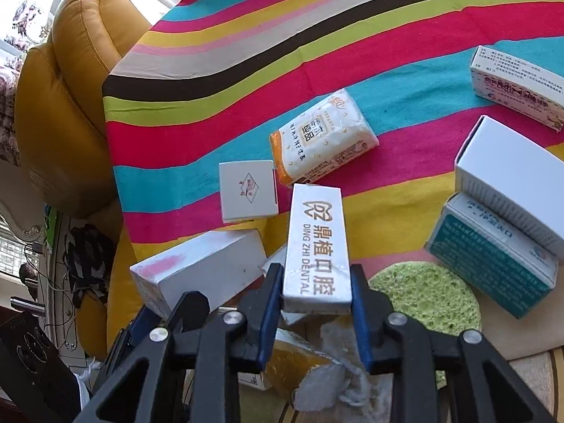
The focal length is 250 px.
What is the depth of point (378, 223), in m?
0.162
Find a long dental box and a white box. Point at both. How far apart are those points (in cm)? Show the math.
Long dental box: pixel (317, 248), depth ≈ 12.0 cm
White box: pixel (527, 187), depth ≈ 8.4 cm
Offset in the image plane ≈ 9.9 cm
Depth offset = 12.0 - 8.4 = 3.6 cm
Distance = sqrt(offset in the image plane^2 + depth offset^2) = sqrt(9.9^2 + 3.6^2) = 10.5 cm
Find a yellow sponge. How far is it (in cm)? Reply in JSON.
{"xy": [427, 297], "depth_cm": 11.9}
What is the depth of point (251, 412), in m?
0.135
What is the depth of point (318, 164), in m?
0.176
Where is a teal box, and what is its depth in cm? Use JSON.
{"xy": [490, 269], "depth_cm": 9.5}
